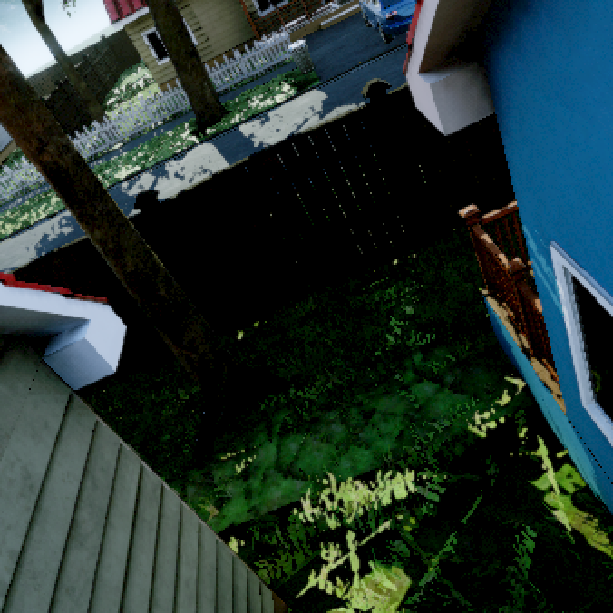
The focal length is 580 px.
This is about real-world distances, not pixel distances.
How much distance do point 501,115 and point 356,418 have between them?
4.35 m

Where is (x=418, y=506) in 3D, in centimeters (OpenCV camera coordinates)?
(115, 205, 575)

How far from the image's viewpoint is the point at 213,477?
7.05 meters

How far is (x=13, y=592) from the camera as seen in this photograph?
257 cm

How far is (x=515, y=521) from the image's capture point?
521cm

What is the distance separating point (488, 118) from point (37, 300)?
6.70m

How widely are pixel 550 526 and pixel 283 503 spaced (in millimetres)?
2760

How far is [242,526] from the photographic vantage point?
6477 millimetres

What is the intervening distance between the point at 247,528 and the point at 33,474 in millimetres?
3863

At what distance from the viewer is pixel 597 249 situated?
8.45ft

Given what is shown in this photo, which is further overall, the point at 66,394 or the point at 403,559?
the point at 403,559

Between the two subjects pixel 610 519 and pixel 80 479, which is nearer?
pixel 80 479

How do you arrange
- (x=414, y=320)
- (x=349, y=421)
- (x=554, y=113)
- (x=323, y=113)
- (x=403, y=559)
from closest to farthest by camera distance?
(x=554, y=113), (x=403, y=559), (x=349, y=421), (x=414, y=320), (x=323, y=113)

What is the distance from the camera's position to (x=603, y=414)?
3618mm

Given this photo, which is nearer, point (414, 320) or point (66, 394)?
point (66, 394)

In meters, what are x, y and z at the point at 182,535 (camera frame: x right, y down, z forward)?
(-0.87, 1.64, 4.10)

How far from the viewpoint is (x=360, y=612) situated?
16.1ft

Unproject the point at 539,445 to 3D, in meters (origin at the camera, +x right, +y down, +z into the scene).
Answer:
(2.41, 1.44, 5.77)

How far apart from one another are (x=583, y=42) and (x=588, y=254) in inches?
42.3

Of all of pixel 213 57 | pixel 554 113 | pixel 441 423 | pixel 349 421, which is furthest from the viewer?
pixel 213 57

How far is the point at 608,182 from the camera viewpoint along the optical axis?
7.22ft

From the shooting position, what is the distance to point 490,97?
3198 millimetres

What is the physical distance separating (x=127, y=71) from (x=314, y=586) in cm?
3859
